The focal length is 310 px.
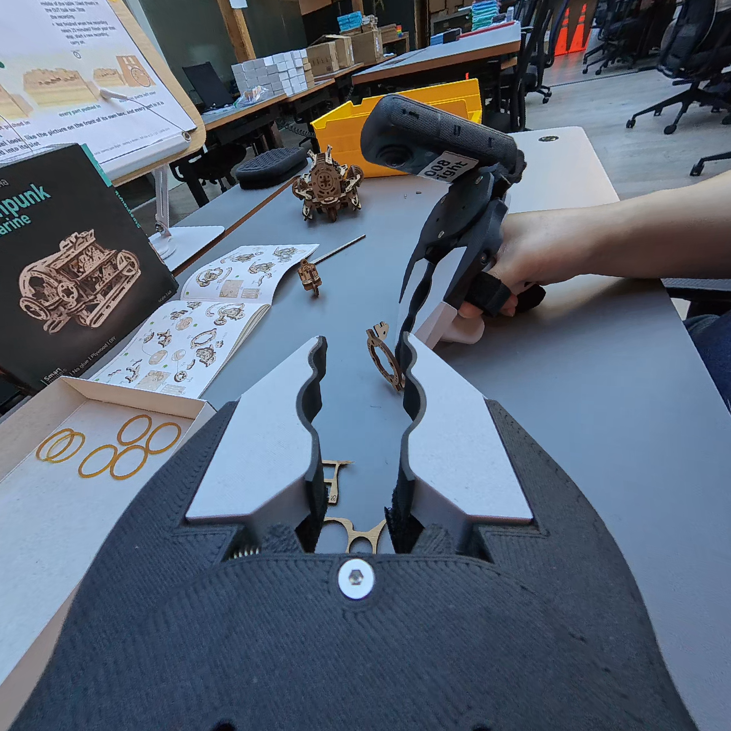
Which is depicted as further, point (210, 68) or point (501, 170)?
point (210, 68)

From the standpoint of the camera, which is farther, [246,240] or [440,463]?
[246,240]

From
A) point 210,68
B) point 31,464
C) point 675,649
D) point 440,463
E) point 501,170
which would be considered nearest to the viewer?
point 440,463

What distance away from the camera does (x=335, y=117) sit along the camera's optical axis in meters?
0.652

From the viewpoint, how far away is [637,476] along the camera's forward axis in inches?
6.78

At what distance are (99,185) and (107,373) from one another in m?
0.195

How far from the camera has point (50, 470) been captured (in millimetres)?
244

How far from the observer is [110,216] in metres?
0.330

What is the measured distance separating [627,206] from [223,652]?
336 mm

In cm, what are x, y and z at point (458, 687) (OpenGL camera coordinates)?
(1.2, -4.2, -4.0)

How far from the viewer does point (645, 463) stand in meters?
0.176

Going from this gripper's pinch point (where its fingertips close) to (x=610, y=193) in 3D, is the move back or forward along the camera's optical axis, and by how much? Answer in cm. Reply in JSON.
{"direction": "forward", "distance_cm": 25.1}

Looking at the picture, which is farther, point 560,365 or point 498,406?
point 560,365

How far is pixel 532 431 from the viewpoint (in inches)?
7.90

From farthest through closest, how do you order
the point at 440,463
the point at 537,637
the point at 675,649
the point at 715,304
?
the point at 715,304
the point at 675,649
the point at 440,463
the point at 537,637

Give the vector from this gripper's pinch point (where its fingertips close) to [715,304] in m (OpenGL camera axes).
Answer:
(0.463, 0.066, -0.253)

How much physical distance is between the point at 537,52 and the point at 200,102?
4.612 metres

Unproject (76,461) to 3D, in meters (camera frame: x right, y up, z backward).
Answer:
(-0.231, -0.077, -0.246)

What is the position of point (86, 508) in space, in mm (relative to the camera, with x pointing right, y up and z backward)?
(-196, -100, -215)

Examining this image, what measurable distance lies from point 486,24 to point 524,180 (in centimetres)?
618.8

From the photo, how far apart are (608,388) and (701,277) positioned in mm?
171

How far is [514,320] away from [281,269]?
0.897 feet

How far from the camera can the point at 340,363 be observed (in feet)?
0.896

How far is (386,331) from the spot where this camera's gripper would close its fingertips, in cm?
7.5

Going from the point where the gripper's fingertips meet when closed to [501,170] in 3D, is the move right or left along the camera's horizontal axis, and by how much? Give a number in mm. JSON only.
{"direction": "right", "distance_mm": 96}

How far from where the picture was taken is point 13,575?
0.192m

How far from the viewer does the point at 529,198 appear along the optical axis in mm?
438
